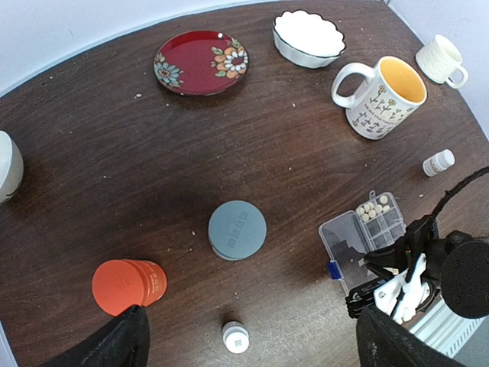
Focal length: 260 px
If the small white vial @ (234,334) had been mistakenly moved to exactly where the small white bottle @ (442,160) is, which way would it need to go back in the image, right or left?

left

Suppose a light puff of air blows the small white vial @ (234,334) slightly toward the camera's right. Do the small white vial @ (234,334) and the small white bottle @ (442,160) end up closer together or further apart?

closer together

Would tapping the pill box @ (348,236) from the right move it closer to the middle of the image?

yes

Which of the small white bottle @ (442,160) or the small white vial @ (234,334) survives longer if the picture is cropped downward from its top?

the small white vial

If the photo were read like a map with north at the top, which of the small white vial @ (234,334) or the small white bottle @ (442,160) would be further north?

the small white bottle

